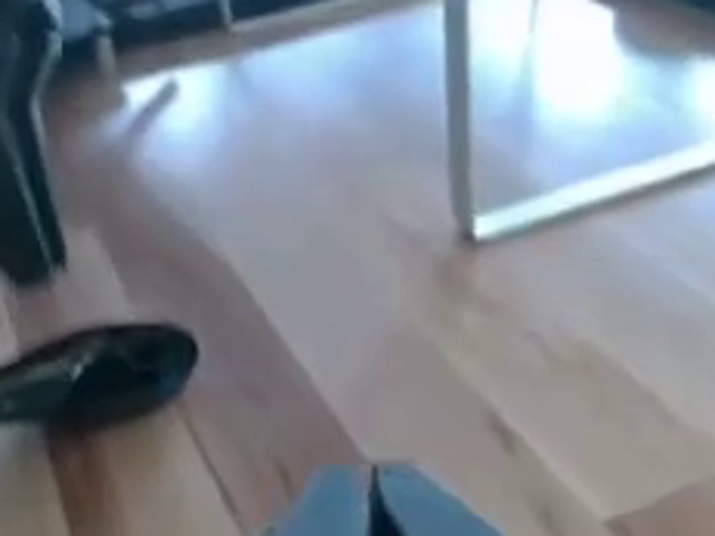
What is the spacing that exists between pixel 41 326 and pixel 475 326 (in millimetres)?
162

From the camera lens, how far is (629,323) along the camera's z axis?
0.343 m

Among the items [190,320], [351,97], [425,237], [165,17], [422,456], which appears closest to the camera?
[422,456]

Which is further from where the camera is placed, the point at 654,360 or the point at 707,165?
the point at 707,165

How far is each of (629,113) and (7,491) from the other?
0.331 m

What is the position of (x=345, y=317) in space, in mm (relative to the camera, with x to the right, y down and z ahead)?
(-5, 18, 363)

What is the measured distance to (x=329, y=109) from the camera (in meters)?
0.524

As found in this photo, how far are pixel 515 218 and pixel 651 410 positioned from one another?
0.393ft

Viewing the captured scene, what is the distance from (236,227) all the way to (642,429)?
0.198m

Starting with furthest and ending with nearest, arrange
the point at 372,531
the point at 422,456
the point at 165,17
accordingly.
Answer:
the point at 165,17, the point at 422,456, the point at 372,531

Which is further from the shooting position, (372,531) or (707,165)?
(707,165)

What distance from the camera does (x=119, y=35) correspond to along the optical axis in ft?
2.097

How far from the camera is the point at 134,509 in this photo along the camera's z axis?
286 mm

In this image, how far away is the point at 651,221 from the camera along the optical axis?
398 mm

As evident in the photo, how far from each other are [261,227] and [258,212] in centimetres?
1.4

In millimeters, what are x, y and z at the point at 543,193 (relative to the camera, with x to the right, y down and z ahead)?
(76, -30, 427)

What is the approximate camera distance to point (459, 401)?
1.037 ft

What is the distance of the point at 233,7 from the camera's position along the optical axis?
0.665 meters

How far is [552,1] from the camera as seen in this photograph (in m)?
0.634

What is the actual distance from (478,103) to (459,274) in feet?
0.518

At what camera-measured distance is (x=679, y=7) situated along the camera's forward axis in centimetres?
60.3

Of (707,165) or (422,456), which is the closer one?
(422,456)

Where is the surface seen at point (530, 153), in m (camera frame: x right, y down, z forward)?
(0.076, -0.050, 0.459)
